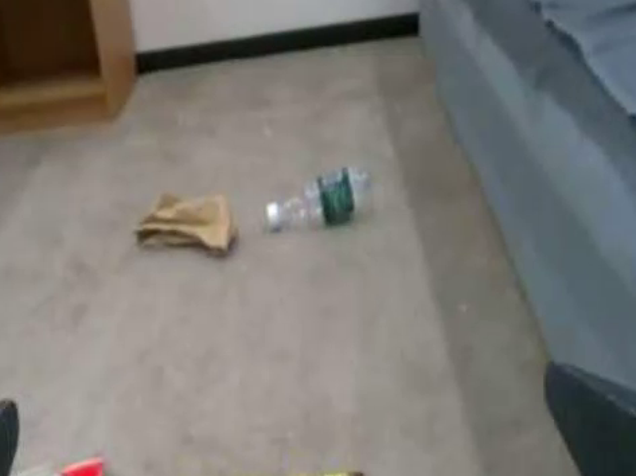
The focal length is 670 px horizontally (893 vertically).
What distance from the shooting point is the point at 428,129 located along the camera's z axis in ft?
4.764

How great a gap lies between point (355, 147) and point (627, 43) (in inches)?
30.96

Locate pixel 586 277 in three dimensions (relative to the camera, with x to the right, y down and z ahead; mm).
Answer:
(258, 31, 683)

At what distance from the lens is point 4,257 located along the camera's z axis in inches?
46.02

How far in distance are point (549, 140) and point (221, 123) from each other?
985 millimetres

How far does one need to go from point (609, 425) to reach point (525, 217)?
2.596 ft

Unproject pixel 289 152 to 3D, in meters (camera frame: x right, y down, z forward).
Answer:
(-0.064, -0.133, 1.424)

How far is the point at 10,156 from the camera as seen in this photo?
1565 mm

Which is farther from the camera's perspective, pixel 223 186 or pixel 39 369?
pixel 223 186

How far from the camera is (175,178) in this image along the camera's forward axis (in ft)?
4.523

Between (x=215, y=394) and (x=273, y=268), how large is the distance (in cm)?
26.6

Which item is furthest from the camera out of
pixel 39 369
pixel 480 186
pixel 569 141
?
pixel 480 186

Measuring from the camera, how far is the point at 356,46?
6.457 ft

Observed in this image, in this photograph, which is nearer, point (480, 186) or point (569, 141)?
point (569, 141)

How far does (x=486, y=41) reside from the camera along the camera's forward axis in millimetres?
998

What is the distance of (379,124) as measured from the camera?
149.2 centimetres

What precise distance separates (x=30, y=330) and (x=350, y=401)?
0.517 m

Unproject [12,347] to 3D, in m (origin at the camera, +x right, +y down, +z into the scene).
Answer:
(-0.462, 0.123, 0.948)

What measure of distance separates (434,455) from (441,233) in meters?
0.422

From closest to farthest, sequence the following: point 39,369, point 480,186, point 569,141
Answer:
1. point 569,141
2. point 39,369
3. point 480,186

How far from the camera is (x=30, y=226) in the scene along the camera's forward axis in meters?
1.259

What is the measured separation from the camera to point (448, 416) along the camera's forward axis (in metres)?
0.788
